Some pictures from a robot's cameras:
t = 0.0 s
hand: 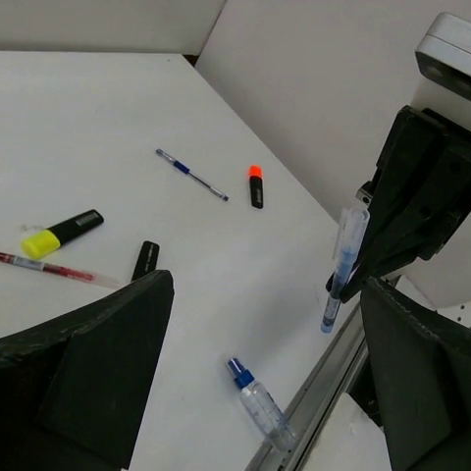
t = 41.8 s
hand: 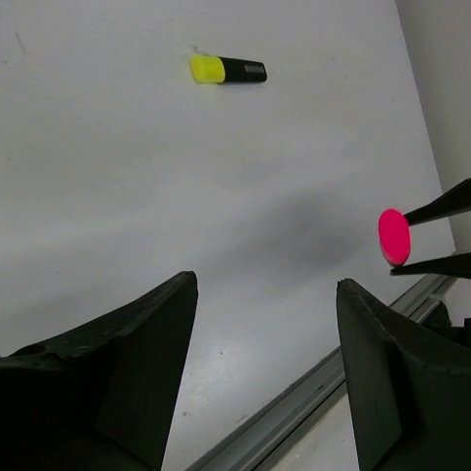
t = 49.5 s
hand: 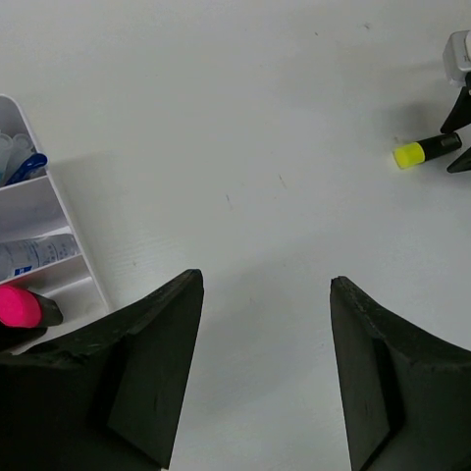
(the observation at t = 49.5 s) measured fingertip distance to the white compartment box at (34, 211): 0.224 m
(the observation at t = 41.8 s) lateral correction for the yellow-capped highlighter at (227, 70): left
